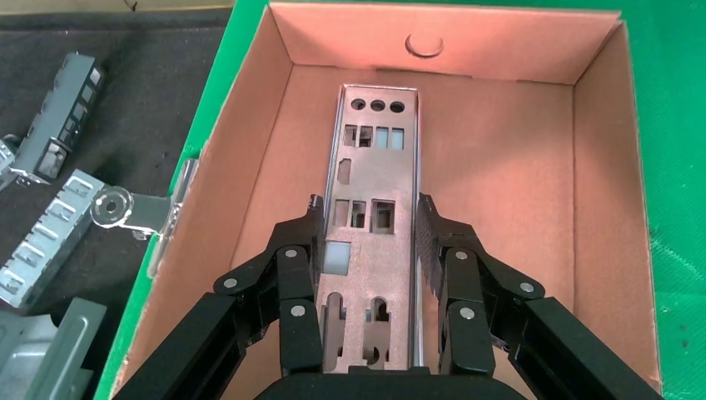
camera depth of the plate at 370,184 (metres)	0.181
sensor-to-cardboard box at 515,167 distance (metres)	0.197
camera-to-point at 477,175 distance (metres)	0.198
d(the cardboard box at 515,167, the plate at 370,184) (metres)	0.082
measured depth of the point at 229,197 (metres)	0.192
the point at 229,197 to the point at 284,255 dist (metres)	0.087
